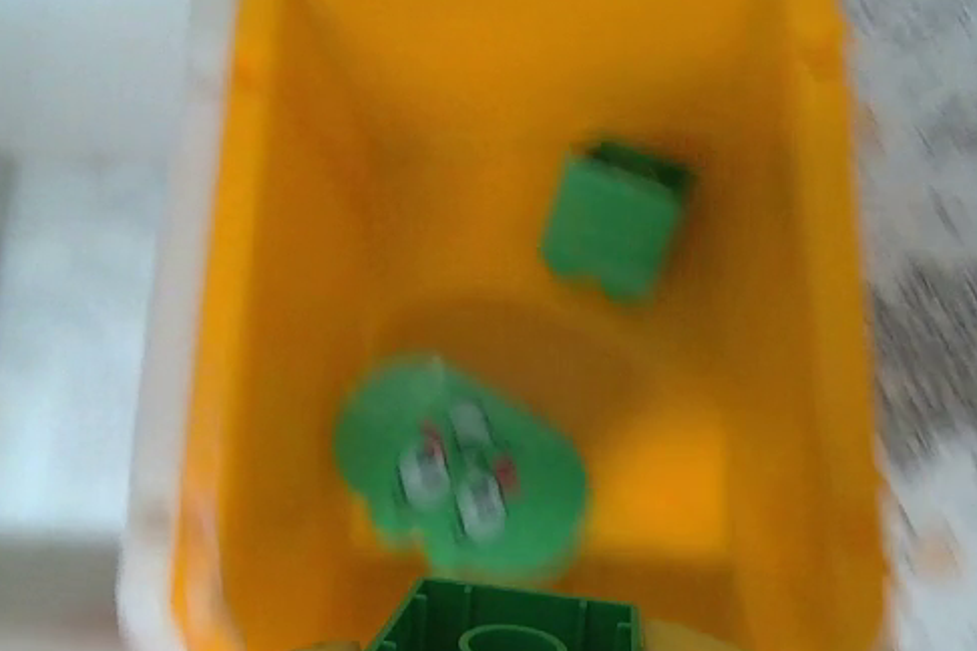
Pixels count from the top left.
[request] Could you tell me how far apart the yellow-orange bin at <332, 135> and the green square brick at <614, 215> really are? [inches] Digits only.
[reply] 2.8
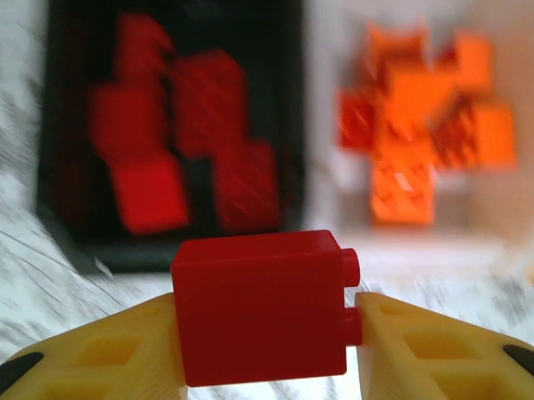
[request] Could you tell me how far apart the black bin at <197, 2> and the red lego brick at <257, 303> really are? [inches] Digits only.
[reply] 8.2
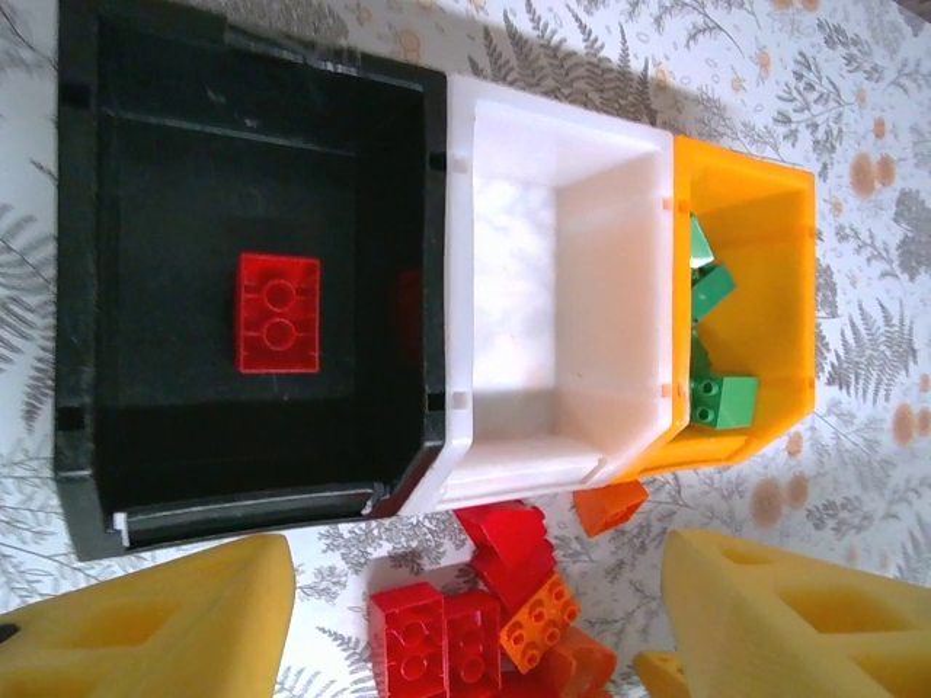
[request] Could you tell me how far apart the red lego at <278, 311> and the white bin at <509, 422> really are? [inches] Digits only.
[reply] 5.6
